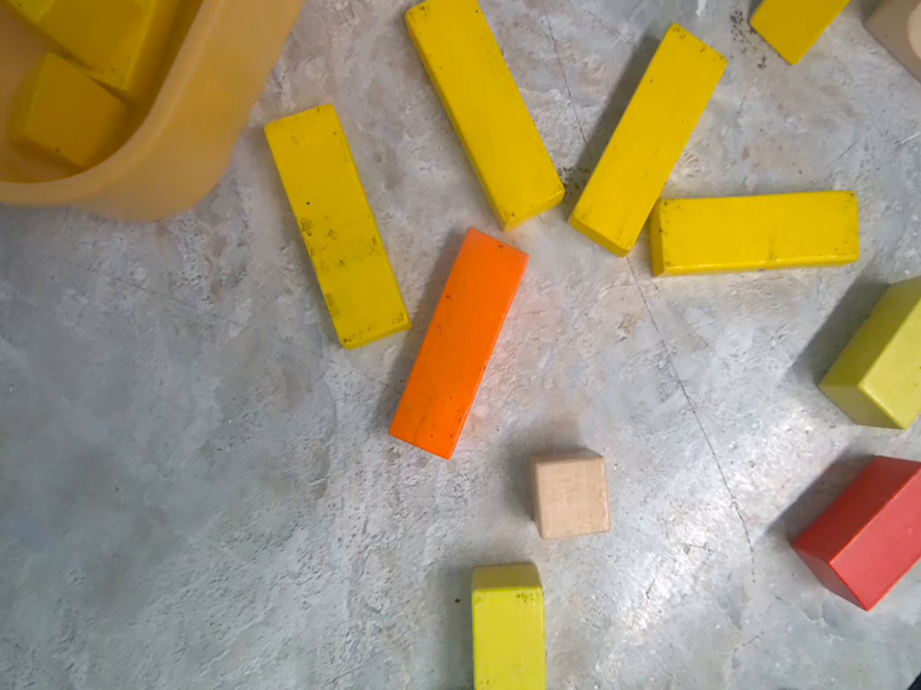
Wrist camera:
Give the depth of the short yellow block at (507, 588) relative to the camera. Use millimetres. Leave out the unit.

216

Give the depth of the yellow brick at (685, 69) relative to the camera. Use millimetres. Leave out the unit.

233

how wide the yellow brick at (685, 69) is? Use millimetres. Leave out the unit.

29

What does the yellow brick at (685, 69) measure lengthwise? Use millimetres. Leave out the unit.

92

